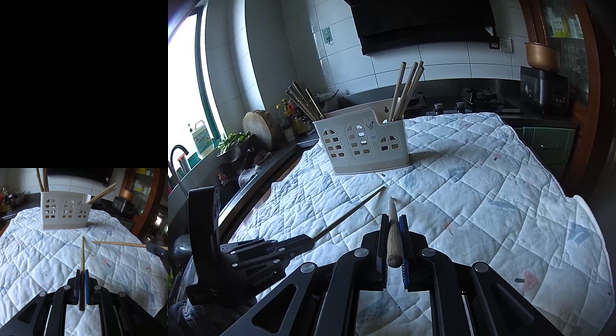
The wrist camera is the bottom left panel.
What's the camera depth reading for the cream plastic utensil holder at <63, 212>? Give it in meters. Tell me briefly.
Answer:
Looks like 0.245 metres.
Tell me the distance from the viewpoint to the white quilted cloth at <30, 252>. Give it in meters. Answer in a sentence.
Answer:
I'd estimate 0.182 metres.
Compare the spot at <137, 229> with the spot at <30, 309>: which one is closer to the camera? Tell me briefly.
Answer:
The spot at <30, 309>, it seems.
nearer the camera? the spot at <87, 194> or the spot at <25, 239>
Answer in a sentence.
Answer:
The closer one is the spot at <25, 239>.
